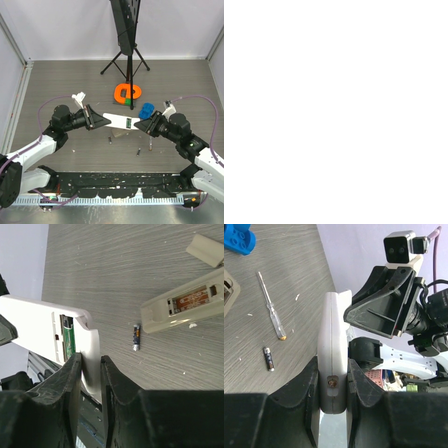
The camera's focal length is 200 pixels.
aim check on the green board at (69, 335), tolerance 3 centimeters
Yes
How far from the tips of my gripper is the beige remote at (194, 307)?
About 15.3 centimeters
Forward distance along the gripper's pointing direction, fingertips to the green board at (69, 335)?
About 2.2 centimeters
